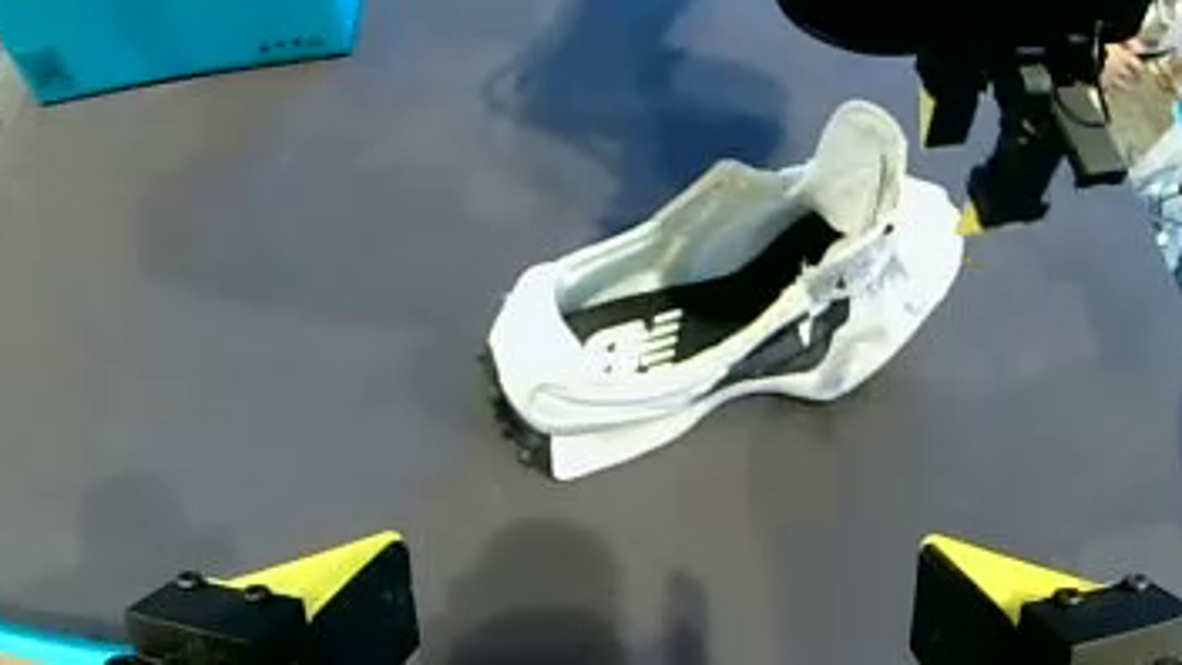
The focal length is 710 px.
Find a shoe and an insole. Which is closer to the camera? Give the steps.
Shoe: at (827, 263), depth ≈ 31.9 cm
Insole: at (643, 330), depth ≈ 35.5 cm
Compare the depths: 31.9 < 35.5
Answer: shoe
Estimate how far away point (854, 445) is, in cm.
38.5
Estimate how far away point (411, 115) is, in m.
0.45
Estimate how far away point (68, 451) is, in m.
0.30
